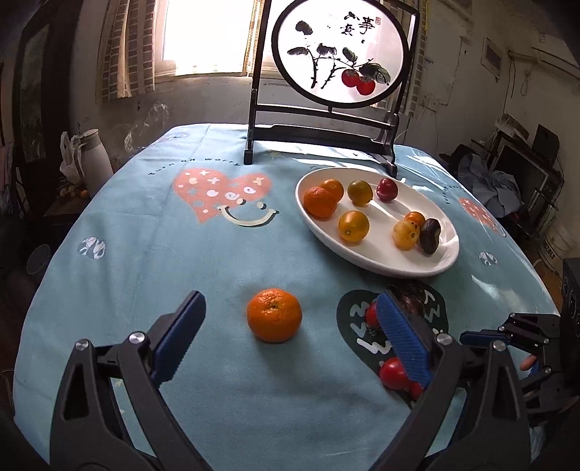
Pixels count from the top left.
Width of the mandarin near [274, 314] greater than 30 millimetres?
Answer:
Yes.
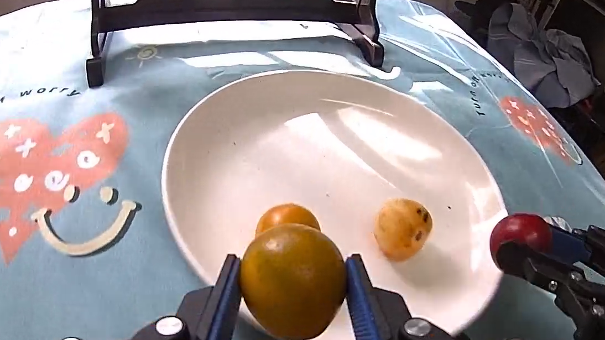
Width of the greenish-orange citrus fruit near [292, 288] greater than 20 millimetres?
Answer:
Yes.
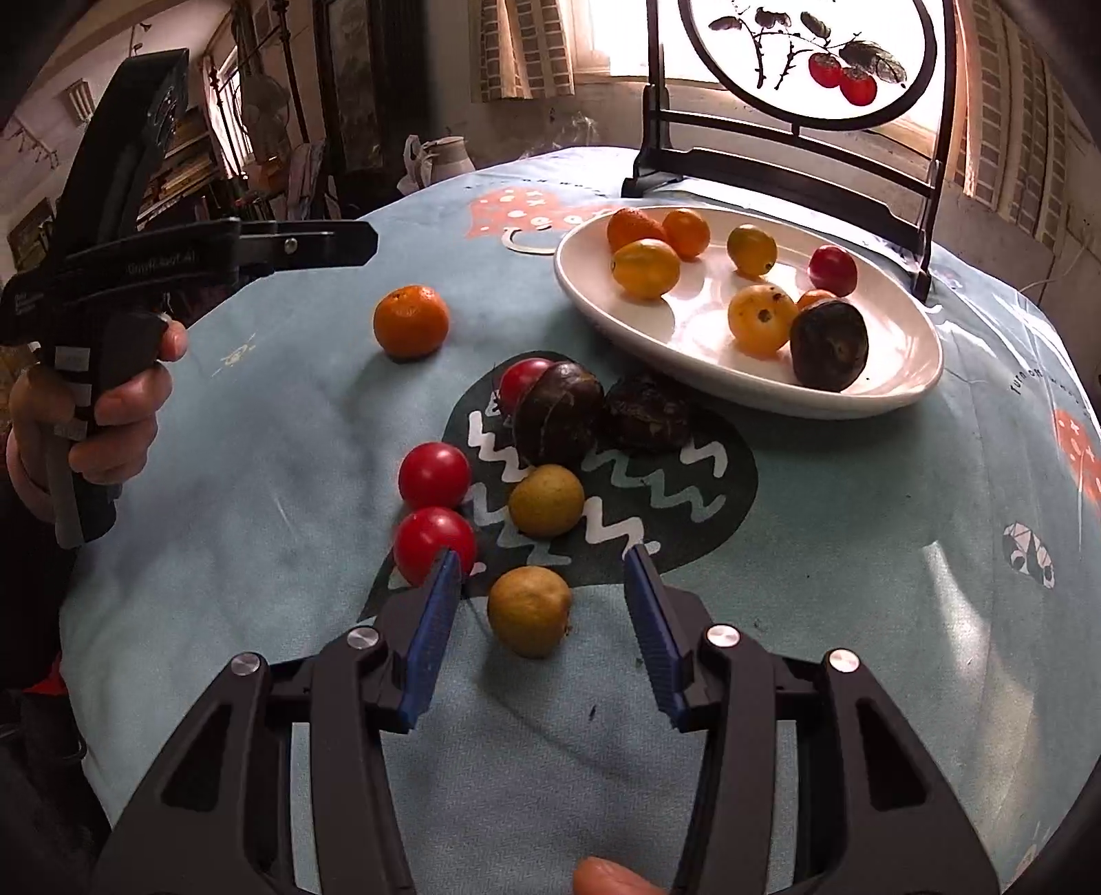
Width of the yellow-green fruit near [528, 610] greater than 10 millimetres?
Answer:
Yes.
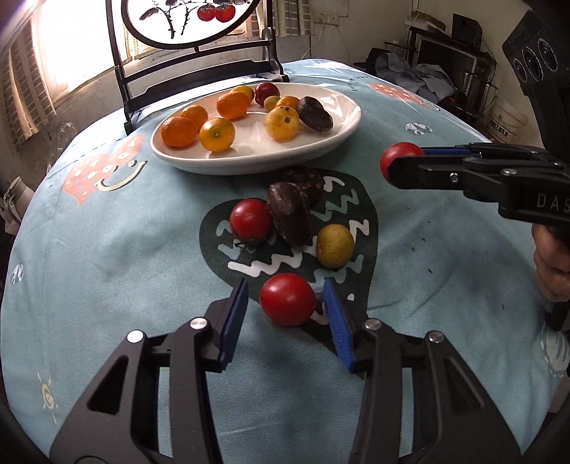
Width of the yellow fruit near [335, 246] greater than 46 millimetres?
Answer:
No.
